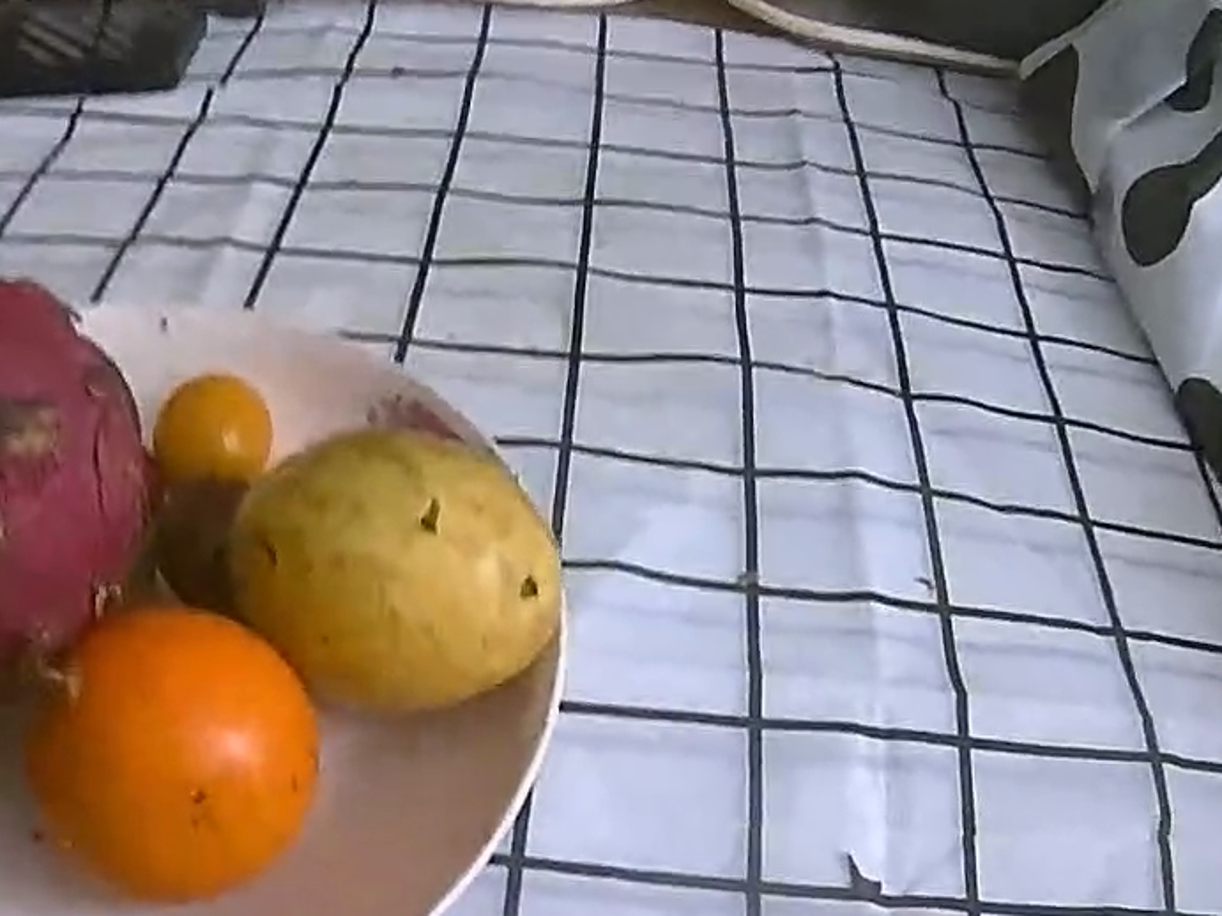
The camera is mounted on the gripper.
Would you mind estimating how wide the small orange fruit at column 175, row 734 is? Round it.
~5 cm
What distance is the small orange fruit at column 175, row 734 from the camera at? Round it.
~21 cm
